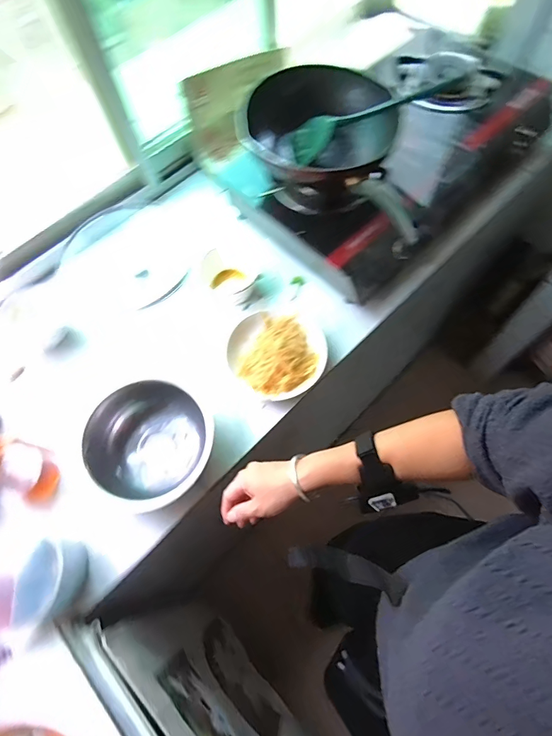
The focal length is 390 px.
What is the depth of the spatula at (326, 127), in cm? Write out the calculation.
Opposite edges: (298, 165), (476, 69)
Actual span ≈ 35.7 cm
Span in the image = √((476 − 298)² + (165 − 69)²) = 202 px
Depth = focal length × actual span / span in the image = 390 × 35.7 / 202 = 68.9 cm
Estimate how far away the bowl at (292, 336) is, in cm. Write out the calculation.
Opposite edges: (226, 355), (328, 355)
Actual span ≈ 19.0 cm
Span in the image = 328 − 226 = 102 px
Depth = focal length × actual span / span in the image = 390 × 19.0 / 102 = 72.6 cm
